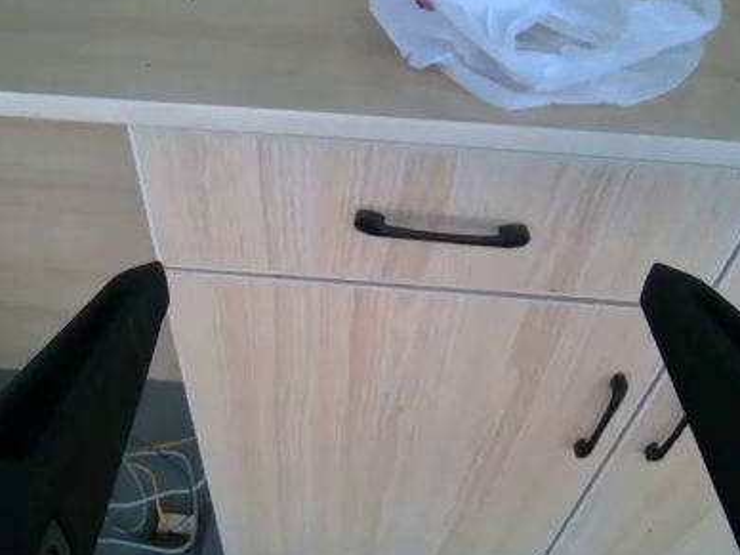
1. What is the maximum extent of the cabinet drawers?
43.9 cm.
2. Estimate the distance between the camera and the cabinet drawers.
About 46.0 cm from the camera.
